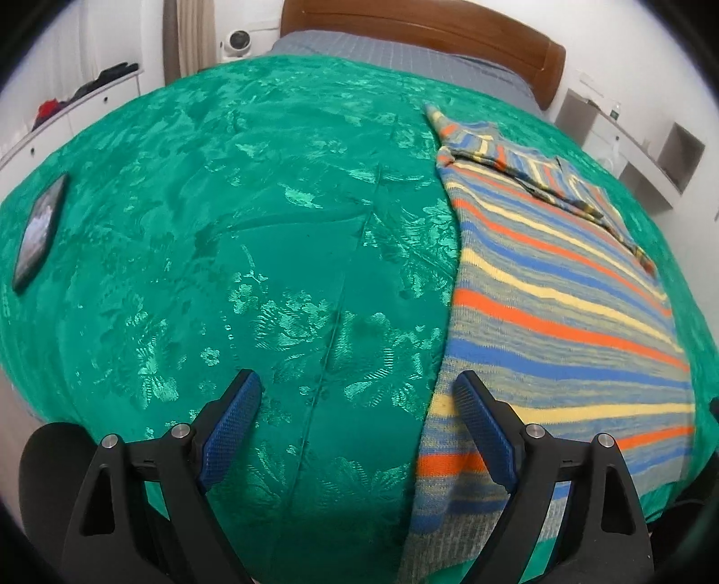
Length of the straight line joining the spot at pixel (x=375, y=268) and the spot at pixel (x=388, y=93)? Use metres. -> It comes to 0.451 metres.
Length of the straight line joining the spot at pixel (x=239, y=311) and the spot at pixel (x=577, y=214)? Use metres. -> It comes to 0.350 metres.
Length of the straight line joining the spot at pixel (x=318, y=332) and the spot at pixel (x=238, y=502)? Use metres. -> It comes to 0.079 metres.
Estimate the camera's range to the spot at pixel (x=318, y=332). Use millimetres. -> Maybe 118 millimetres.
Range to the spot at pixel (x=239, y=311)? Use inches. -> The spot at pixel (x=239, y=311) sits about 4.6 inches away.
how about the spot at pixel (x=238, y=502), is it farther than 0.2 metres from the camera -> no
